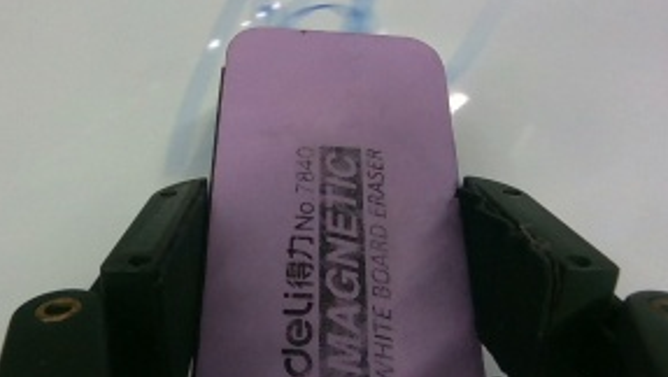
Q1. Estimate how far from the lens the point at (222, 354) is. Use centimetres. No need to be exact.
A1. 8

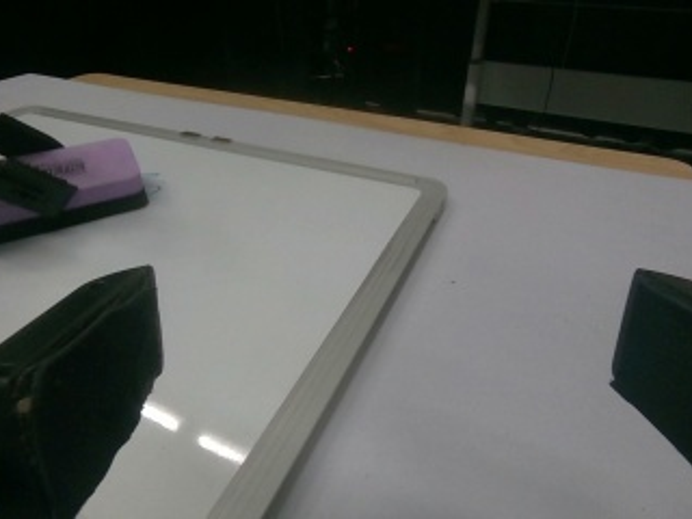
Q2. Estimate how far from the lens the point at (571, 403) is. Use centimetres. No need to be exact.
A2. 20

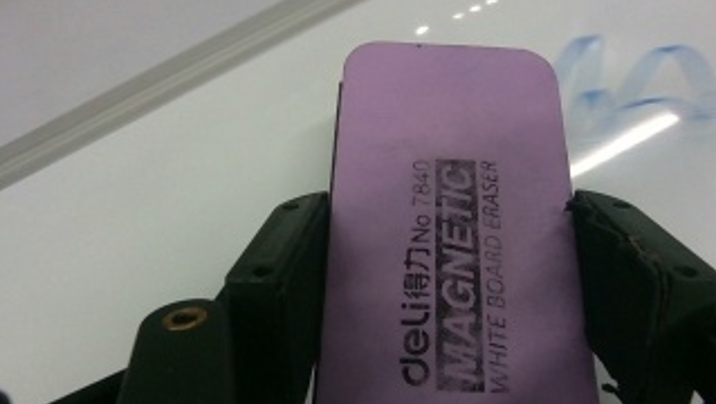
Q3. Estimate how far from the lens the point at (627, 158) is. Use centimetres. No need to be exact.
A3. 13

